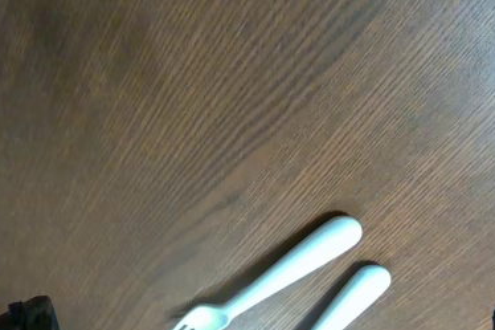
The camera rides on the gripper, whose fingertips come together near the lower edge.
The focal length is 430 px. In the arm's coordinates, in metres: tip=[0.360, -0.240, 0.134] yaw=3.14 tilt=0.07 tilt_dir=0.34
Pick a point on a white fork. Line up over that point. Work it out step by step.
White fork: pixel (335, 237)
Going straight down, the gripper lands at: (283, 111)
Error right in the picture ≈ 0.032 m
Error up in the picture ≈ -0.073 m
Picture right, in the arm's axes = (cos(yaw), sin(yaw)) = (cos(3.14), sin(3.14)) = (-1.000, 0.002)
Picture up, in the arm's axes = (-sin(yaw), cos(yaw)) = (-0.002, -1.000)
Move = error right × picture right + error up × picture up = 0.032 × (-1.000, 0.002) + (-0.073) × (-0.002, -1.000) = (-0.032, 0.073) m
New position = tip + move = (0.360, -0.240) + (-0.032, 0.073) = (0.328, -0.167) m
Distance to move = √((-0.032)² + 0.073²) = 0.080 m
Already lined up (within 0.02 m)? 0.080 ≥ 0.02, so no
